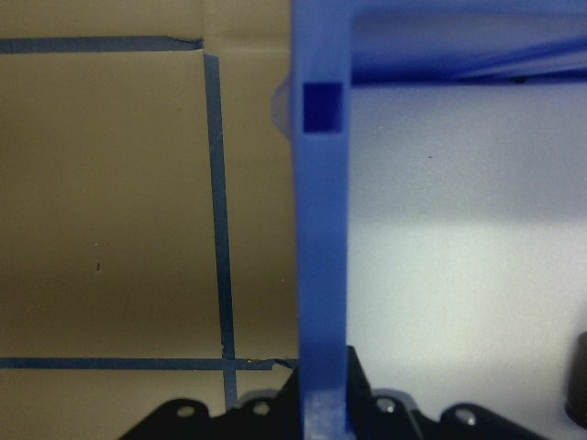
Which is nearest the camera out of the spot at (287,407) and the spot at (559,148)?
spot at (287,407)

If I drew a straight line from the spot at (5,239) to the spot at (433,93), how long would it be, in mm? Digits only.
322

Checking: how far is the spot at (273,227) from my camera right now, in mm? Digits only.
311

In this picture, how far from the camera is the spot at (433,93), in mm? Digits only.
248

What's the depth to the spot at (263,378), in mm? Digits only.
337

